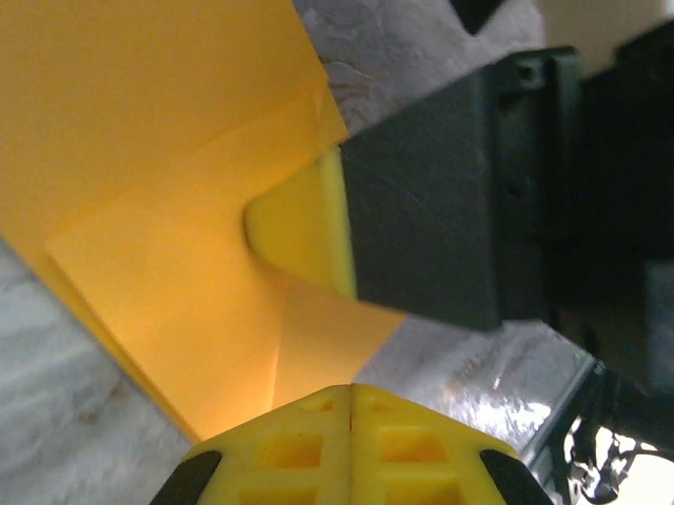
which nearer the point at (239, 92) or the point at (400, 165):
point at (400, 165)
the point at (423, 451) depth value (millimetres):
72
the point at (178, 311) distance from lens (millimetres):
109
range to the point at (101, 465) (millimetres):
100
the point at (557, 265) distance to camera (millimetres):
98
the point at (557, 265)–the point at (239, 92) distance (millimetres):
95
